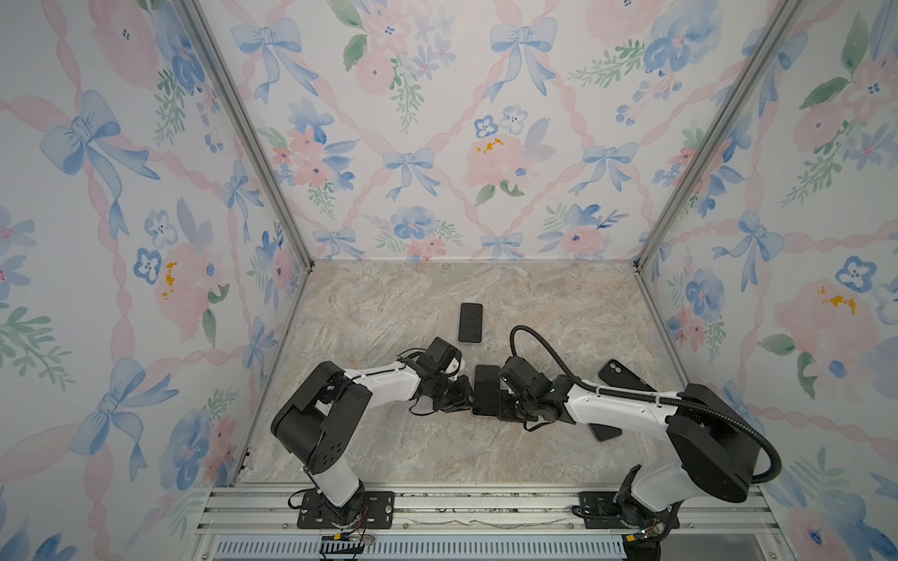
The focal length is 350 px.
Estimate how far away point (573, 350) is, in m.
1.02
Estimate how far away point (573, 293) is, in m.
1.16
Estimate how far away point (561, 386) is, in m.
0.65
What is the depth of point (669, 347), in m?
1.05
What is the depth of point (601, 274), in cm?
120.8
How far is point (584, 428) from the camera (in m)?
0.87
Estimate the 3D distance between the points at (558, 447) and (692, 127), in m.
0.89
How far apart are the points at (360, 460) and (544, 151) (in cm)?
92.6
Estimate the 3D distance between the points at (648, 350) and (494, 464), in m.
0.56
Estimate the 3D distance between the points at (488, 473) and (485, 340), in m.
0.36
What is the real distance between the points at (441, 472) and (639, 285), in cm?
89.3
